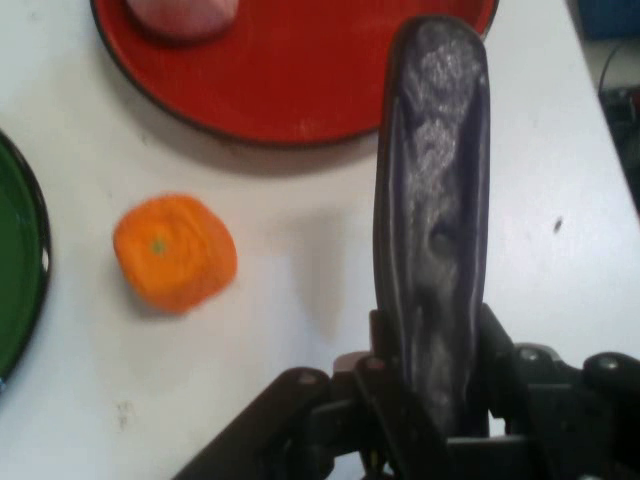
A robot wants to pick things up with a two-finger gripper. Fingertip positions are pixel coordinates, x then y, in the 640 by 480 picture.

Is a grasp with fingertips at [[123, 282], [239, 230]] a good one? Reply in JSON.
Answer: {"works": true}

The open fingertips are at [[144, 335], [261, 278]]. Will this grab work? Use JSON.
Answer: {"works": false, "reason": "slips"}

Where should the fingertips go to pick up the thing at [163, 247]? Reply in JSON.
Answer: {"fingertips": [[132, 313], [228, 202]]}

